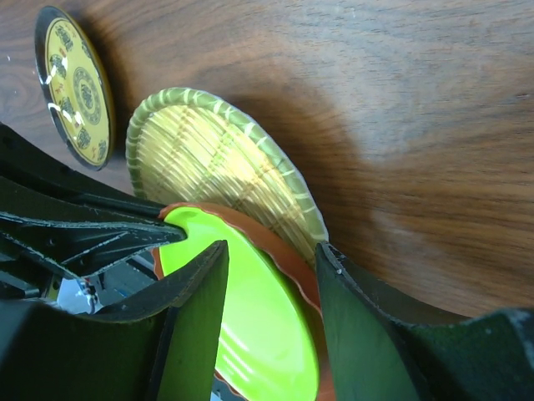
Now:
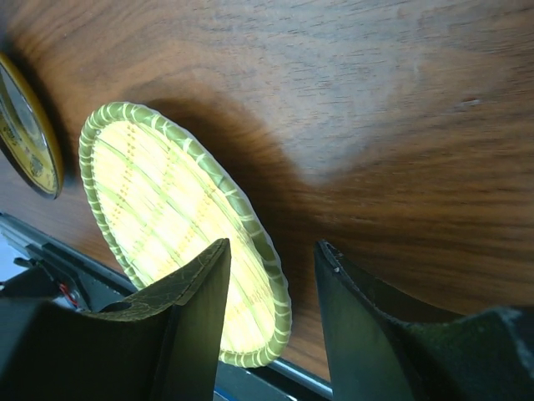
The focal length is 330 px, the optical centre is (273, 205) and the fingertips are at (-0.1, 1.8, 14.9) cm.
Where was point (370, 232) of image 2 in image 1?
[416, 208]
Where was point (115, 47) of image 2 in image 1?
[200, 33]
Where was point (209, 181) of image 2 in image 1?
[264, 162]
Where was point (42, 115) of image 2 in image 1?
[107, 90]
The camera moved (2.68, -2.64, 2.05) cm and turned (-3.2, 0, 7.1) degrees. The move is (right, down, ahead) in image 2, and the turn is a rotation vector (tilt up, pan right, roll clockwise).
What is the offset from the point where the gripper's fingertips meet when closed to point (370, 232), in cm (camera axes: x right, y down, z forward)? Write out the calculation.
In image 1: (416, 208)
Lens distortion: small
Corrected for the turn = (416, 208) rotated by (3.2, 0, -7.1) degrees = (414, 172)
Parallax in y = 172 - 232 = -60 px
Pixels from centre = 172 - 205 = -33 px
Depth = (focal length × move down - pixels from centre × move ahead) / parallax = (330 × (-2.64) - (-33) × 2.05) / (-60) = (-871.2 - (-67.65)) / (-60) = -803.55 / (-60) = 13.4 cm
Right of the camera = (x - centre x) × depth / focal length = (370 - 273) × 13.4 / 330 = 3.9 cm
Down from the camera = (y - centre y) × depth / focal length = (232 - 205) × 13.4 / 330 = 1.1 cm
Offset = (right, down, depth) - fingertips = (3.9, 1.1, 13.4) - (-0.1, 1.8, 14.9) = (4.0, -0.7, -1.5) cm
Between the fingers? maybe
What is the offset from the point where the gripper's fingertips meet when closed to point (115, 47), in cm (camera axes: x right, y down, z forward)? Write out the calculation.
In image 1: (200, 33)
Lens distortion: small
Corrected for the turn = (200, 33) rotated by (3.2, 0, -7.1) degrees = (175, 20)
Parallax in x = 175 - 115 = 60 px
Pixels from centre = 175 - 273 = -98 px
Depth = (focal length × move right - pixels from centre × move ahead) / parallax = (330 × 2.68 - (-98) × 2.05) / 60 = (884.4 - (-200.9)) / 60 = 1085.3 / 60 = 18.1 cm
Right of the camera ≈ -8.8 cm
Down from the camera ≈ -8.8 cm
Offset = (right, down, depth) - fingertips = (-8.8, -8.8, 18.1) - (-0.1, 1.8, 14.9) = (-8.7, -10.6, 3.2) cm
Between the fingers? no
